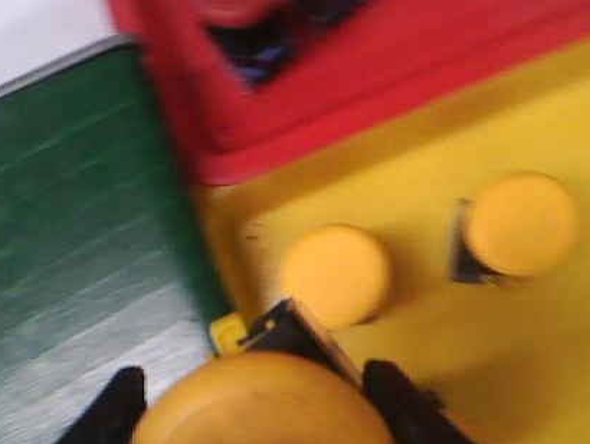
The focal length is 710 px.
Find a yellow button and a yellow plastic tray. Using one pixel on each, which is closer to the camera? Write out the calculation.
Yellow button: at (521, 224), depth ≈ 24.5 cm
Yellow plastic tray: at (579, 372), depth ≈ 30.5 cm
Depths: 24.5 < 30.5
Closer: yellow button
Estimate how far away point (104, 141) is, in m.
0.28
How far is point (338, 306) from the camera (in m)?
0.25
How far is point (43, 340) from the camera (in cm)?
26.6
